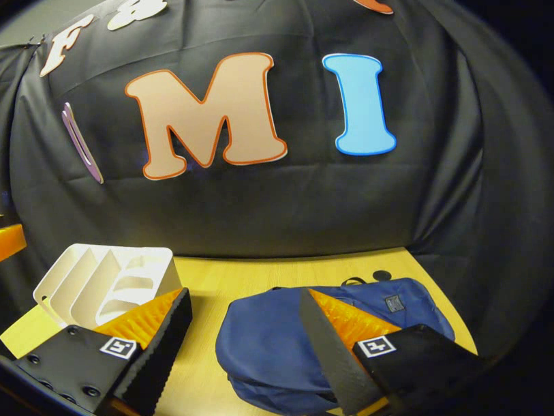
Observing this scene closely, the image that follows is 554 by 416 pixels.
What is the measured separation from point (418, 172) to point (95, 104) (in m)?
0.898

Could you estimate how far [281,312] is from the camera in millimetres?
352

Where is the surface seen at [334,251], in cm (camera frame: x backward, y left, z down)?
(-62.6, -17.5, 14.5)

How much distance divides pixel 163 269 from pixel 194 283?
0.225 metres

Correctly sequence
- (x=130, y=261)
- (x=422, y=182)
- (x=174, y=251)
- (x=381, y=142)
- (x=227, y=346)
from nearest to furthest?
(x=227, y=346) → (x=130, y=261) → (x=381, y=142) → (x=422, y=182) → (x=174, y=251)

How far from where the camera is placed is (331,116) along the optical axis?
443 millimetres

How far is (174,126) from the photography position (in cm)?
41.6

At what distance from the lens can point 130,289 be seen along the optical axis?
0.306 metres

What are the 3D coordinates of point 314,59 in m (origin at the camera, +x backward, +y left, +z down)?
(-0.387, -0.101, -0.380)

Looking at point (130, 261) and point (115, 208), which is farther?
point (115, 208)

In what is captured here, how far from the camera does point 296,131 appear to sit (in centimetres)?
45.3

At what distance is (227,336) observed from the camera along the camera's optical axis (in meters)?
0.289

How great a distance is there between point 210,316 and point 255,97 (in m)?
0.549

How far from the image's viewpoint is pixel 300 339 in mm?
291

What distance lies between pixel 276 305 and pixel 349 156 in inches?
15.62

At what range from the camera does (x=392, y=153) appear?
486 mm

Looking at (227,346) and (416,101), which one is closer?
(227,346)

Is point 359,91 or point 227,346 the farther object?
point 359,91

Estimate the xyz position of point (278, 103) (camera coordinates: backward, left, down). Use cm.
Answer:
(-42.2, -1.0, -25.4)

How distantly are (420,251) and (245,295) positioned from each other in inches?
23.67

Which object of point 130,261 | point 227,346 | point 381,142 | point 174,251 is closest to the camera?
point 227,346

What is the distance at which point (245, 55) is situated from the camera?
0.364m

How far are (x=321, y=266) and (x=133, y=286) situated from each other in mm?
484
